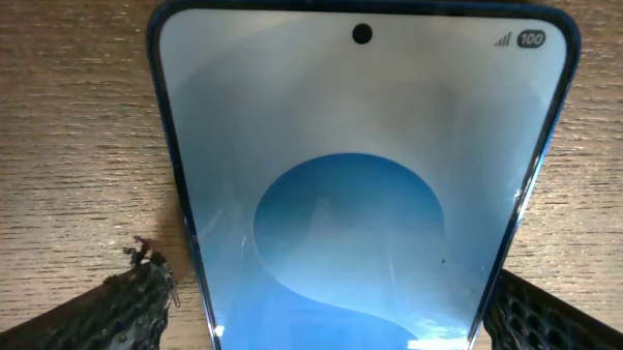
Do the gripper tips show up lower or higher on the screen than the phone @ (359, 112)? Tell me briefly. The gripper tips are lower in the photo.
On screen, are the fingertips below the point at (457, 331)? No.
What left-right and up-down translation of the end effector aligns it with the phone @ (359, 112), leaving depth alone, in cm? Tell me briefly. Shift 0.6 cm right and 5.3 cm up.
